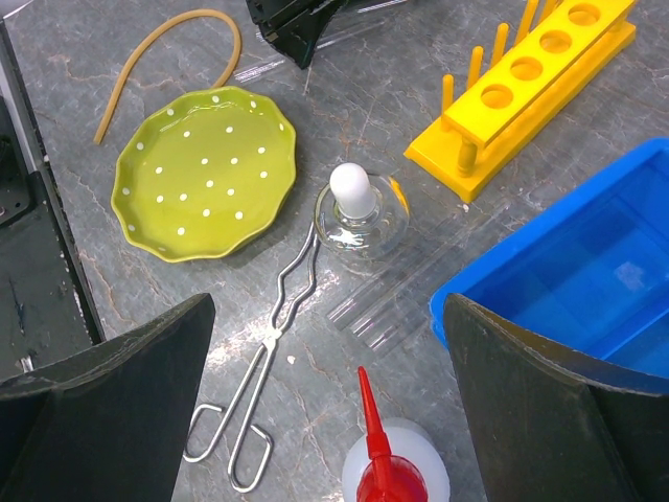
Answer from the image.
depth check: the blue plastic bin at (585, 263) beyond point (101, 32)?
no
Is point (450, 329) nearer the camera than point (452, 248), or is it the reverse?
point (450, 329)
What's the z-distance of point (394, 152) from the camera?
39.6 cm
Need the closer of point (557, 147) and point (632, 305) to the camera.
point (632, 305)
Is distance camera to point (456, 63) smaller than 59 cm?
yes
